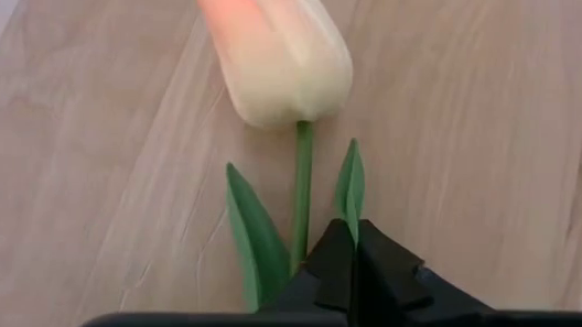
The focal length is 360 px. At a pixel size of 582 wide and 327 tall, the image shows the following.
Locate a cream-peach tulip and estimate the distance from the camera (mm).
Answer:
[279, 47], 93 mm

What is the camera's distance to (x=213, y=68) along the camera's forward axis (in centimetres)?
10.1

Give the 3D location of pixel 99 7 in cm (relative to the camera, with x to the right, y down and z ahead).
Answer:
(-5.1, -4.2, 10.0)

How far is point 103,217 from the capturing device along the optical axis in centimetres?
9.2

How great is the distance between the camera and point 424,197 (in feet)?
0.33

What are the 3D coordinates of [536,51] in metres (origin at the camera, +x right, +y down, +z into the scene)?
(0.079, -0.036, 0.110)

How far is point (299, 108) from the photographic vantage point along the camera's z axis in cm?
9.5

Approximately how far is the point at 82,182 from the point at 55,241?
1.6cm

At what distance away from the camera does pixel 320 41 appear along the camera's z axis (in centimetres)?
9.5

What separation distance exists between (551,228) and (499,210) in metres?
0.02

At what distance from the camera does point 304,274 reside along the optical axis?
2.75 inches

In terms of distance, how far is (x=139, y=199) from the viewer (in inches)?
3.68

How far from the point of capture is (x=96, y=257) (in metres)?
0.09

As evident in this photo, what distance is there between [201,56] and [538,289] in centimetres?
11.8

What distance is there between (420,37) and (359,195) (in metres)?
0.05

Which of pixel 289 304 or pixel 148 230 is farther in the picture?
pixel 148 230
